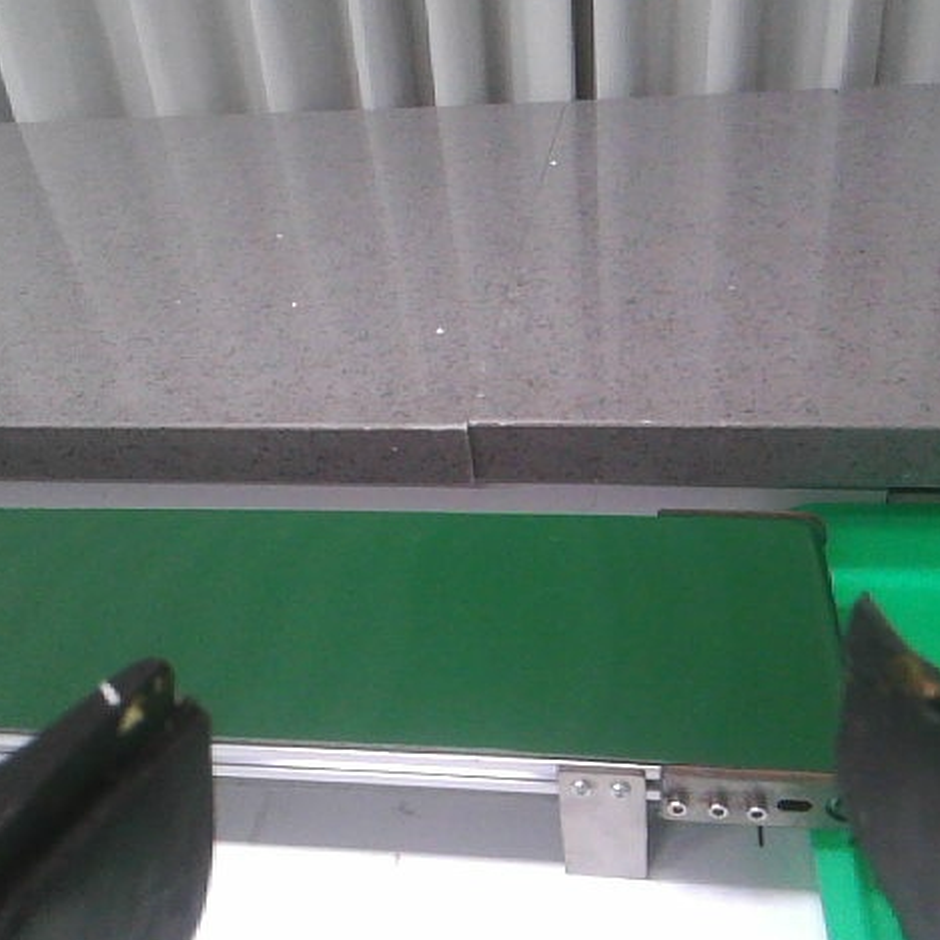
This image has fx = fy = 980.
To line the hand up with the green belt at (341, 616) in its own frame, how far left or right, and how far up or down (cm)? Left by 7.6 cm and down by 15.9 cm.
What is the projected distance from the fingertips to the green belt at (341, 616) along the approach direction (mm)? About 301 mm.
